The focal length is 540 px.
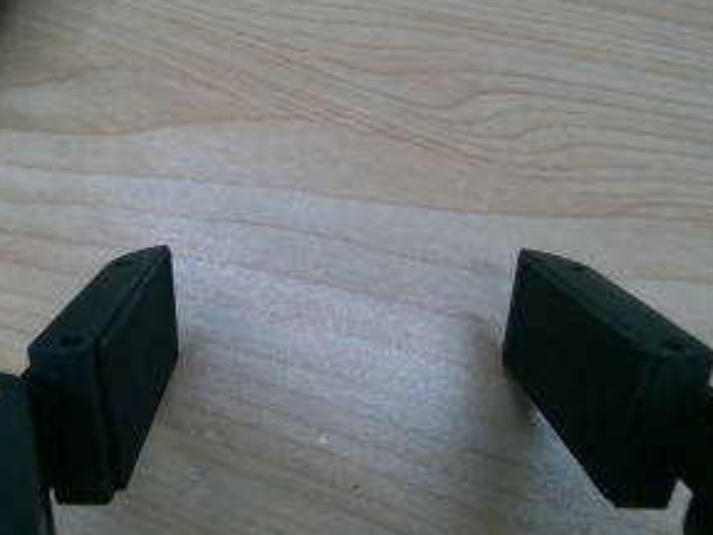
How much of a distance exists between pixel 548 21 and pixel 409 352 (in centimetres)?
11.1

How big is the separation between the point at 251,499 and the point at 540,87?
0.122 meters

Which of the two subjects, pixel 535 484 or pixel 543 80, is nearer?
pixel 535 484

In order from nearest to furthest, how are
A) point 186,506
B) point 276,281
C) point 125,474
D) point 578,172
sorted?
point 125,474 < point 186,506 < point 276,281 < point 578,172

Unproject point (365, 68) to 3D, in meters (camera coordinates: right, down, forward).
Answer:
(0.002, -0.053, 0.144)

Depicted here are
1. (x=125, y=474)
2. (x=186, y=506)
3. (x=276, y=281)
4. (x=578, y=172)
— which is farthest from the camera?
(x=578, y=172)

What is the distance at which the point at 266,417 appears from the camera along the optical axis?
0.323ft

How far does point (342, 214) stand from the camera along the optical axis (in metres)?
0.121

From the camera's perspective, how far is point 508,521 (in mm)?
95

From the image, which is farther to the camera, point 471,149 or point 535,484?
point 471,149

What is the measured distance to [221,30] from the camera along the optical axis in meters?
0.146

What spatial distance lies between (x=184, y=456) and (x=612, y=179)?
114 millimetres

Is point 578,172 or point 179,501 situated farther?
point 578,172

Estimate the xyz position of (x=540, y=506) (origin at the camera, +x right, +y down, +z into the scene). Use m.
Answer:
(0.032, 0.041, 0.097)

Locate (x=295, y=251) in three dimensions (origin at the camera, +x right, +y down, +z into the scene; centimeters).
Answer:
(-1.3, -0.3, 11.6)

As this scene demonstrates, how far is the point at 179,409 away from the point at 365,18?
4.64 inches

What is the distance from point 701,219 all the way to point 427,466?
87mm

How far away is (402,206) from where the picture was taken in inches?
4.88

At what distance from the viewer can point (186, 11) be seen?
0.149 metres

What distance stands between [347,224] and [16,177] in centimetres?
7.8

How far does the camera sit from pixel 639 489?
7.2cm

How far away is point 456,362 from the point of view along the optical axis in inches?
4.25

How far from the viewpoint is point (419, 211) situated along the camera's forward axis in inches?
4.88
